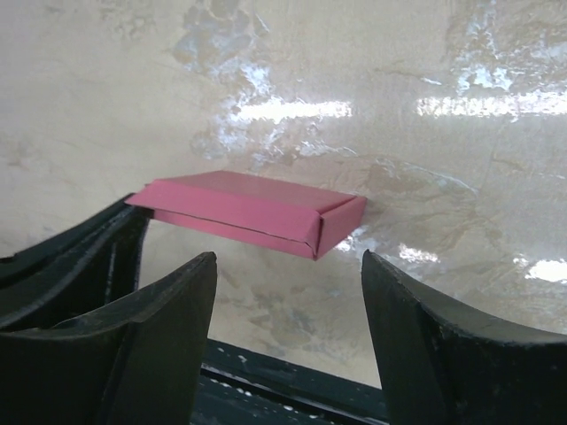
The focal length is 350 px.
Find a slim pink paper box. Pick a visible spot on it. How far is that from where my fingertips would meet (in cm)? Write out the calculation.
Where the fingertips would meet: at (287, 259), depth ≈ 14.9 cm
Slim pink paper box: at (294, 219), depth ≈ 18.5 cm
Ahead = object depth − fingertip depth = 18.5 − 14.9 = 3.6 cm
Right of the fingertips ≈ 0.4 cm
Down from the fingertips ≈ -1.7 cm
Distance = √(ahead² + right² + down²) = √(3.6² + 0.4² + (-1.7)²) = 4.0 cm
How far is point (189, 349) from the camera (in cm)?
11.0
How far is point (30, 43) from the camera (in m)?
0.393
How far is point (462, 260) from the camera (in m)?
0.230
